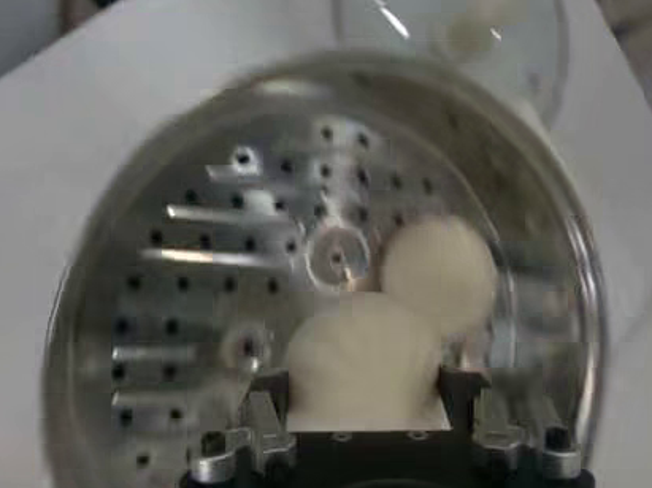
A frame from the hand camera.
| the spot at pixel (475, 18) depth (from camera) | 47 centimeters |
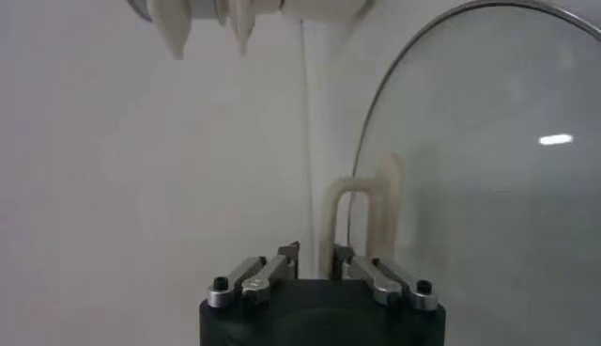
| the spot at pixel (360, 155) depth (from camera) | 36 centimeters |
